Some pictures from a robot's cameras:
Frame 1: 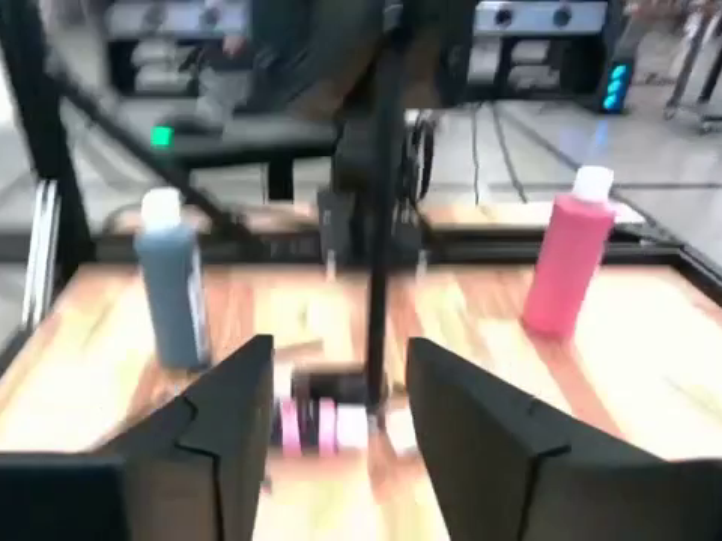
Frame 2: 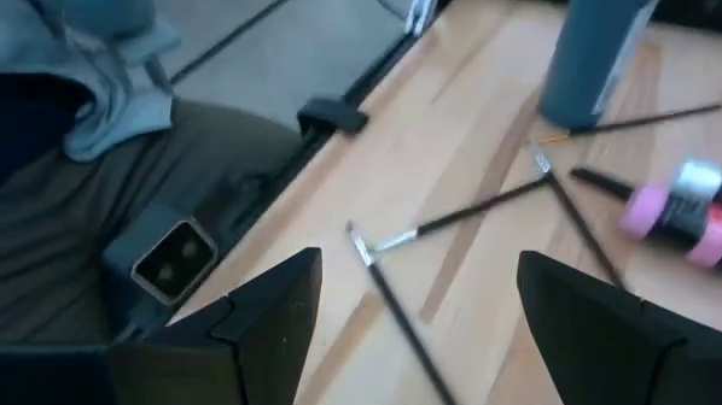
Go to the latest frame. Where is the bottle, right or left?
Right
